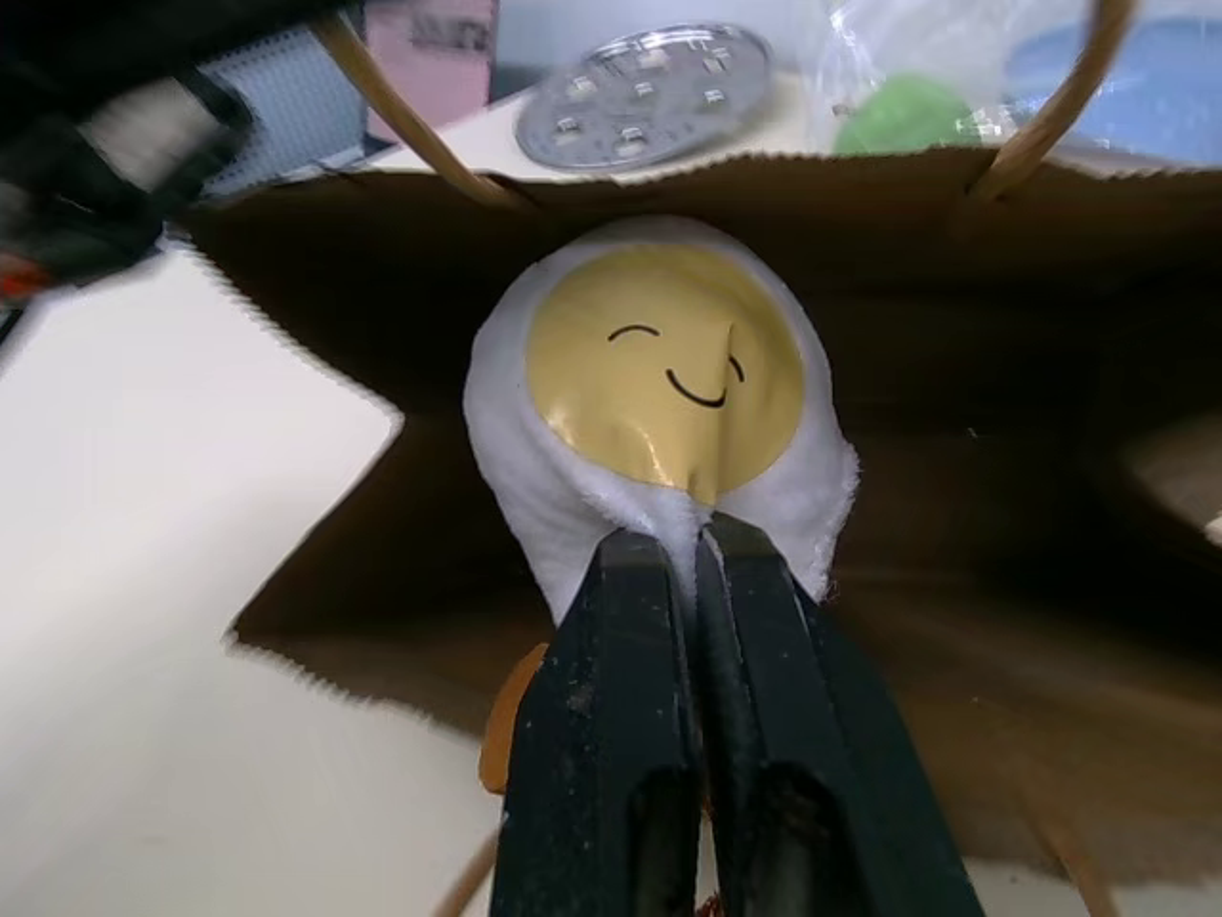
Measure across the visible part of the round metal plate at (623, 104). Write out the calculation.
Physical span: about 21.2 cm
Edges: (516, 130), (774, 69)
Apparent span = sqrt((774 - 516)^2 + (130 - 69)^2) = 265 px
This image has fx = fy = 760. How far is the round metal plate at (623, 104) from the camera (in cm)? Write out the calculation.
Depth = focal length * physical span / apparent span = 760 * 21.2 / 265 = 60.8 cm
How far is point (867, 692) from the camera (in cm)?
6.6
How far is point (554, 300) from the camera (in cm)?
12.0
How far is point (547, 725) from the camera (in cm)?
6.4
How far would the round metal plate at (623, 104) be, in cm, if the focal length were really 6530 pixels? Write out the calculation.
Depth = focal length * physical span / apparent span = 6530 * 21.2 / 265 = 522.4 cm
